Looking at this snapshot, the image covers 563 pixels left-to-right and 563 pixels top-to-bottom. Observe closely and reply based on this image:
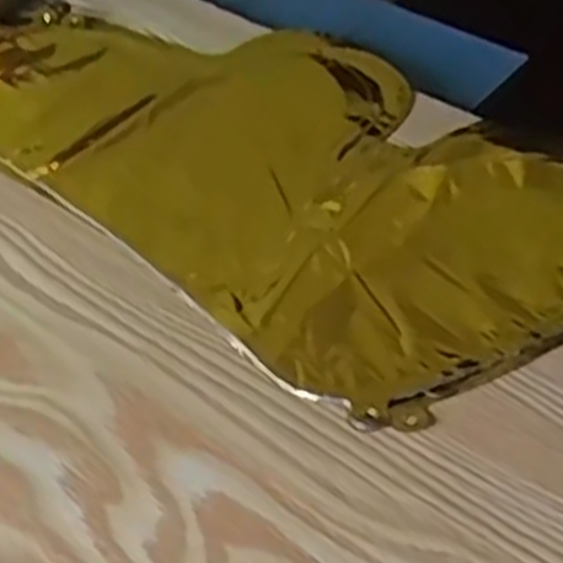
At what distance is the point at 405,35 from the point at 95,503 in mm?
438

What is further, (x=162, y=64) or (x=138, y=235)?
(x=162, y=64)

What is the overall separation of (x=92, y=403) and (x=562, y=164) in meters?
0.286

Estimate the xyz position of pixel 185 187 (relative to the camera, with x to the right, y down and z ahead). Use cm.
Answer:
(-5.2, -5.1, 52.3)

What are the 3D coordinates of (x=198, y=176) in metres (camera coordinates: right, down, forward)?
(-0.046, -0.057, 0.529)

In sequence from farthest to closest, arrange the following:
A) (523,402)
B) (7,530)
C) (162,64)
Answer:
(162,64)
(523,402)
(7,530)

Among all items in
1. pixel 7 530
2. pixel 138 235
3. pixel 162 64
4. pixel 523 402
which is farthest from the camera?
pixel 162 64

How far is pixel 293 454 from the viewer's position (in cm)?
40.5

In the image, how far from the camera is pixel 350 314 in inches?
17.81

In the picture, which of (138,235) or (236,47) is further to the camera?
(236,47)

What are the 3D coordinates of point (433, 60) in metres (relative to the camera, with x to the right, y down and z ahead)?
(0.104, -0.153, 0.694)

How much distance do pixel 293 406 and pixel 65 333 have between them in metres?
0.115

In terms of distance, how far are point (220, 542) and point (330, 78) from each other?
0.314m

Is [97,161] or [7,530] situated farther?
[97,161]

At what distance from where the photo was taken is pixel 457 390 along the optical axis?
1.408 feet

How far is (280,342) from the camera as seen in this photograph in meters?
0.441

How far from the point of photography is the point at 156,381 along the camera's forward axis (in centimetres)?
43.1

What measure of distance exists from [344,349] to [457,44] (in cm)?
31.9

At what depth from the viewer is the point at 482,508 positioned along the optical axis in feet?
1.272

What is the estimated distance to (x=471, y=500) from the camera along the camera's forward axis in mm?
390

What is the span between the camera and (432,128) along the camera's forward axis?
22.69 inches

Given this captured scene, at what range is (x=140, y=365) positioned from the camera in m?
0.438

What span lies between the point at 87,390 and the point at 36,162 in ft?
0.548
